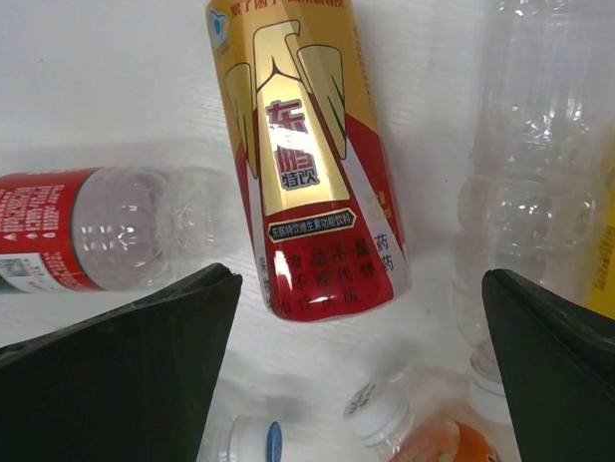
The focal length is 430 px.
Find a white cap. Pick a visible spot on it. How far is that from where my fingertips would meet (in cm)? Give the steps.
Where the fingertips would meet: at (358, 273), depth ≈ 14.9 cm
White cap: at (379, 404), depth ≈ 20.5 cm
Forward = object depth - fingertip depth = 20.5 - 14.9 = 5.6 cm
Right of the fingertips ≈ 0.9 cm
Down from the fingertips ≈ 7.0 cm
Total distance = sqrt(forward^2 + right^2 + down^2) = sqrt(5.6^2 + 0.9^2 + 7.0^2) = 9.0 cm
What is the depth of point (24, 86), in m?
0.245
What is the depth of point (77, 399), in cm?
6.7
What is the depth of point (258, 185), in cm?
17.4
